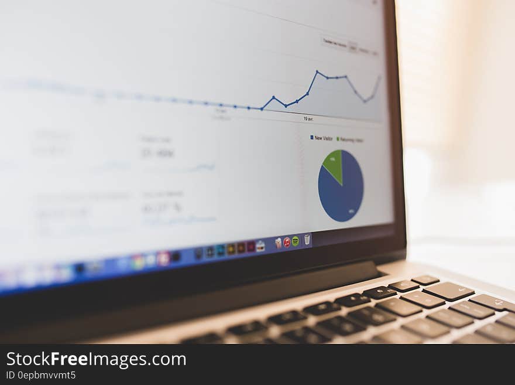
Question: From where this photo was taken, how far away is the keyboard key @ 449,291, in meters? Roughly is fine. Leave out the unit.
Answer: 0.18

